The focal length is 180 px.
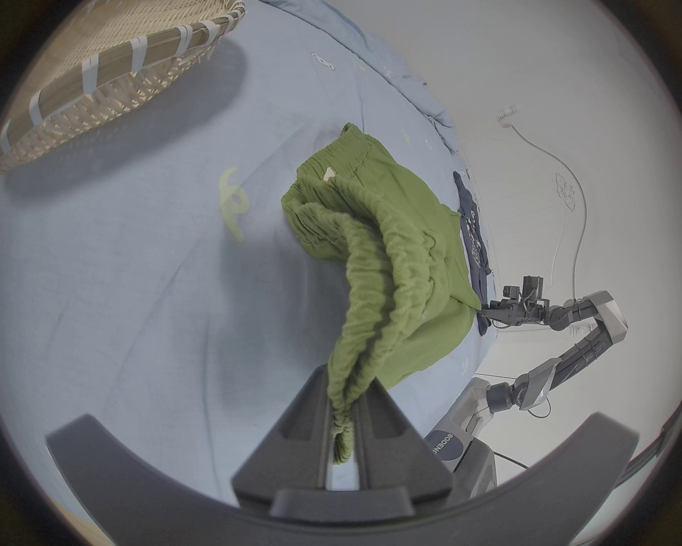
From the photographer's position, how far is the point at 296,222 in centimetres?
12.7

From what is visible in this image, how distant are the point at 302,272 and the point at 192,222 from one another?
0.081 m

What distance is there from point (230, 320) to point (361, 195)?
0.104 m

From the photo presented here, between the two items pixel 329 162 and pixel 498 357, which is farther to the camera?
pixel 498 357

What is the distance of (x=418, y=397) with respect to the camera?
215 millimetres

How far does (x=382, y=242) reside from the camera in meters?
0.083

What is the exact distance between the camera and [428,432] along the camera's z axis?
22.4 centimetres

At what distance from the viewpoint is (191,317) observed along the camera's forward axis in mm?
84

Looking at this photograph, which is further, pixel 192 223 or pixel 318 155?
pixel 318 155

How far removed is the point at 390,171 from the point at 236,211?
0.174 metres

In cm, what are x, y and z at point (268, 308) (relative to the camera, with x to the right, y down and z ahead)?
(-4.8, 2.4, 11.5)

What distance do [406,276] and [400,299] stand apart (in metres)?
0.010

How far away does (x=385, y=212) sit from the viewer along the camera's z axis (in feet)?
0.271

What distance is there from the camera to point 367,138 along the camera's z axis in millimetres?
192

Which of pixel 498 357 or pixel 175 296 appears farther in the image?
pixel 498 357

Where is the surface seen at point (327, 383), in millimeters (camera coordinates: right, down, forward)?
(-6, 48, 73)

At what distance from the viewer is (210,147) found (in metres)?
0.099

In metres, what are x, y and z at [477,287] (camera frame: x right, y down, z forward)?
(0.426, 0.047, 0.498)

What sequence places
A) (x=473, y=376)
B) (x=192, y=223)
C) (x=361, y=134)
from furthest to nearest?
(x=473, y=376)
(x=361, y=134)
(x=192, y=223)

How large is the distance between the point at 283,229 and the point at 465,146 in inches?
59.54

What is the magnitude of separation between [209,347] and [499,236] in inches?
48.33

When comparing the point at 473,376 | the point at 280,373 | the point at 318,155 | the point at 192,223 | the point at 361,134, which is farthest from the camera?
the point at 473,376

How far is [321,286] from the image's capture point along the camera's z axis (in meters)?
0.144
